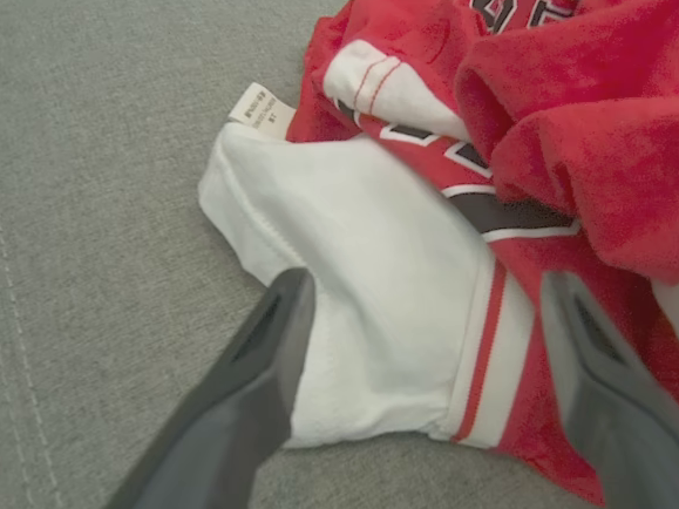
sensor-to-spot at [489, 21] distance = 18.1 centimeters
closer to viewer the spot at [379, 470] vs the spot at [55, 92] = the spot at [379, 470]
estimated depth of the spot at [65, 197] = 22.2 centimeters
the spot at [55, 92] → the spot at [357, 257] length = 16.8 centimeters
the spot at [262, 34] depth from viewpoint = 29.3 centimeters
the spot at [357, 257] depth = 16.6 centimeters
